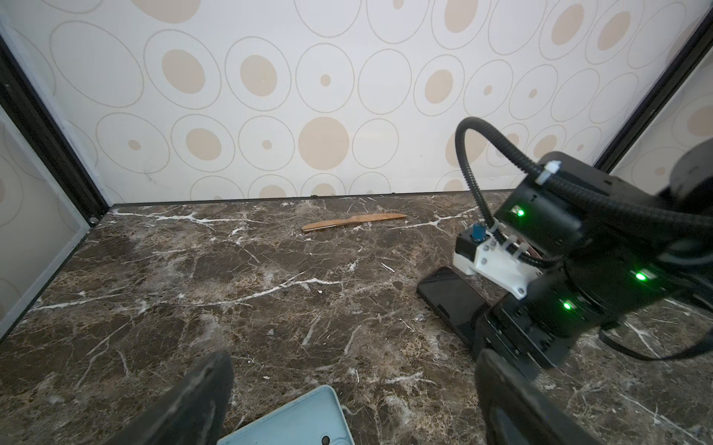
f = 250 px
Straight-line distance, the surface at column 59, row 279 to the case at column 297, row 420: 37.8cm.
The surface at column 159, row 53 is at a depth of 37.3cm.
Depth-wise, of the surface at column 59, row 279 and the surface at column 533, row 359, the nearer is the surface at column 533, row 359.
